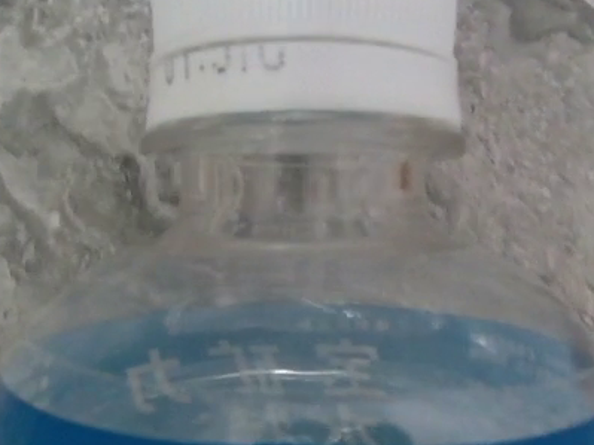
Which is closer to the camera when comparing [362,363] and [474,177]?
[362,363]

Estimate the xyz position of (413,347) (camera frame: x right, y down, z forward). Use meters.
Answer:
(0.012, 0.013, 0.060)

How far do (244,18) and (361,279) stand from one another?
3.6 centimetres

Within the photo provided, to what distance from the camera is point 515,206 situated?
10.1 cm

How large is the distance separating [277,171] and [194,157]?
0.013 m

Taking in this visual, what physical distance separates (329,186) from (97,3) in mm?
46

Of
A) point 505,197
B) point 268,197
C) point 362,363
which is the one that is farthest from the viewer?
point 505,197

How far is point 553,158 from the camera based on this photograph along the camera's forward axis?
10.2 centimetres

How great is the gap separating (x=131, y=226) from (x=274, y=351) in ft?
0.139

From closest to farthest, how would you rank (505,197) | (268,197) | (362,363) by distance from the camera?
(362,363)
(268,197)
(505,197)

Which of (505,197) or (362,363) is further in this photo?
(505,197)

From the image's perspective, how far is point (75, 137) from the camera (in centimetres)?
9.0

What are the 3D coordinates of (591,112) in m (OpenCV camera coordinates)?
(0.051, -0.019, 0.103)

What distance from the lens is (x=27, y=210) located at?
0.090m

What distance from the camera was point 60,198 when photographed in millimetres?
90

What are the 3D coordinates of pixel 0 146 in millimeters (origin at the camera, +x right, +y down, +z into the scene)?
(-45, -11, 89)

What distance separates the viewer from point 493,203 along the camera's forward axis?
3.96 inches

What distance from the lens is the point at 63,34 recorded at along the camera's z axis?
8.9 cm

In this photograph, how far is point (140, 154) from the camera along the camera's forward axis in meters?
0.091

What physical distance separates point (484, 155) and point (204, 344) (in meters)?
0.062

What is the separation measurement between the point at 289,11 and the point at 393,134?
0.021 meters

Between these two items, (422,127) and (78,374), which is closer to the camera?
(78,374)

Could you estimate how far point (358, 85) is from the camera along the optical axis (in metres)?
0.076
